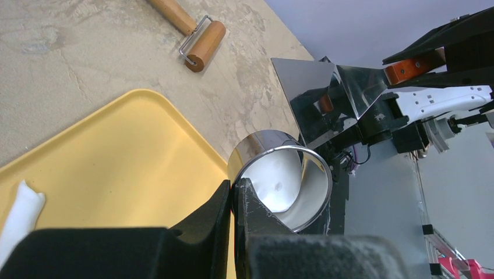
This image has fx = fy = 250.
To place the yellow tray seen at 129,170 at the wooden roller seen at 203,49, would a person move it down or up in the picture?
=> Up.
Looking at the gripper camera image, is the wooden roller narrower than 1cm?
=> No.
